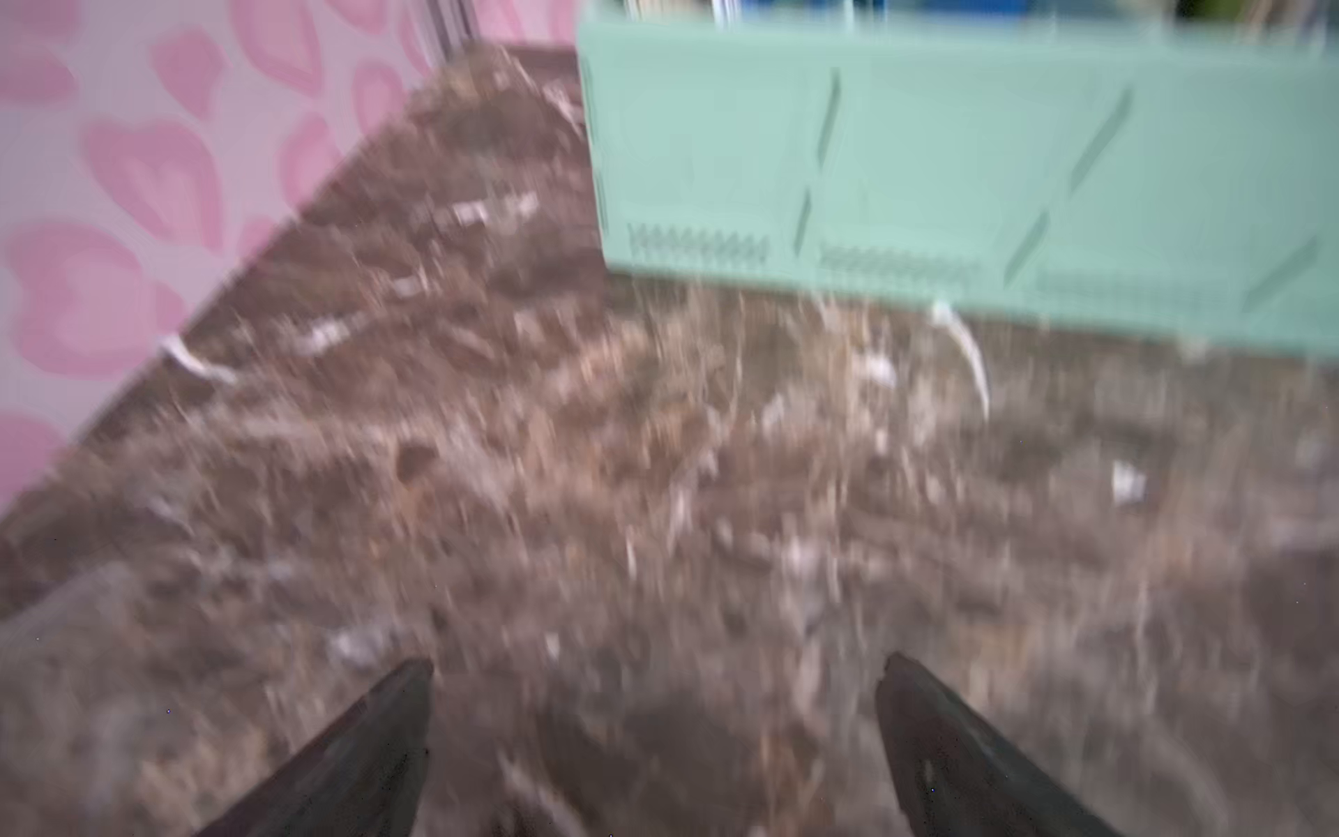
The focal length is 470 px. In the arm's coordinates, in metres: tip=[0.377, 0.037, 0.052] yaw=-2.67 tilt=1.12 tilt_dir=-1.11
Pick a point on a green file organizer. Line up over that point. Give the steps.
Green file organizer: at (1081, 176)
Where the gripper would land: (653, 711)
Offset right in the image ≈ 0.135 m
Offset up in the image ≈ 0.129 m
Image right, in the arm's axes = (cos(yaw), sin(yaw)) = (cos(-2.67), sin(-2.67)) = (-0.891, -0.454)
Image up, in the arm's axes = (-sin(yaw), cos(yaw)) = (0.454, -0.891)
Move = offset right × image right + offset up × image up = 0.135 × (-0.891, -0.454) + 0.129 × (0.454, -0.891) = (-0.062, -0.176) m
Target = tip + move = (0.377, 0.037) + (-0.062, -0.176) = (0.315, -0.139) m
Length of the move = √((-0.062)² + (-0.176)²) = 0.187 m
Already lined up (within 0.02 m)? 0.187 ≥ 0.02, so no
